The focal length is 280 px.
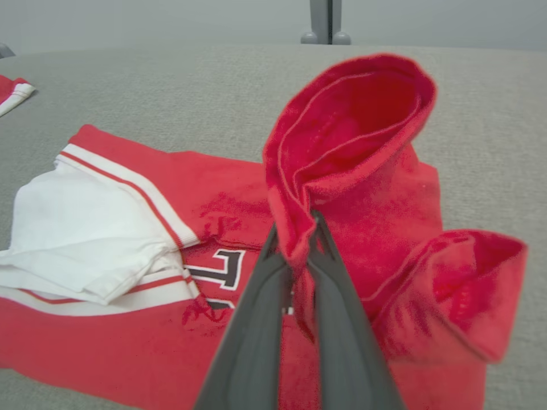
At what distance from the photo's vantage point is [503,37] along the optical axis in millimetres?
470

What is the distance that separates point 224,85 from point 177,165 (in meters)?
0.130

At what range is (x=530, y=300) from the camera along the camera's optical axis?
5.62 inches

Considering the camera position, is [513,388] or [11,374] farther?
[11,374]

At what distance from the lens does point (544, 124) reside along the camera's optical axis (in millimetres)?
208

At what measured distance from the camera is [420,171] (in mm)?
183

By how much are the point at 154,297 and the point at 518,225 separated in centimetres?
23.8

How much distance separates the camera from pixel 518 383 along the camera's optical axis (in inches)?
4.96

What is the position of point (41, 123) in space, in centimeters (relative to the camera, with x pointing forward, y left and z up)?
(32.0, 25.2, 8.9)

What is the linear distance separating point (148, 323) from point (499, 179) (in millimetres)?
256

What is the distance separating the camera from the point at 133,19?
0.687 m

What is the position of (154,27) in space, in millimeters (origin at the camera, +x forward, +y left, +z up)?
(689, 287, 430)

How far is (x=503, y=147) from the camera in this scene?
20.1 centimetres

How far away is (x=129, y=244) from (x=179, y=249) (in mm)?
30

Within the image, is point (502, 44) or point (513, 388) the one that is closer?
point (513, 388)

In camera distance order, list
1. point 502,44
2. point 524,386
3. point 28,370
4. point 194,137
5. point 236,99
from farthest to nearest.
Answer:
point 502,44 → point 236,99 → point 194,137 → point 28,370 → point 524,386

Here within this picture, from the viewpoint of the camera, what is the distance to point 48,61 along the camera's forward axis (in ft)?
1.470

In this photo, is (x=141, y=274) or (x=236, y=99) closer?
(x=141, y=274)

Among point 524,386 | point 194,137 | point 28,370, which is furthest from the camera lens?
point 194,137

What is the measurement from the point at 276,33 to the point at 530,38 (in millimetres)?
507

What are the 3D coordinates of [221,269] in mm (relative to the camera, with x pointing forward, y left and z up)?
(182, 32, -41)

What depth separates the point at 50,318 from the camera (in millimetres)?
184

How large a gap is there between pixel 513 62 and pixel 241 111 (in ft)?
0.977
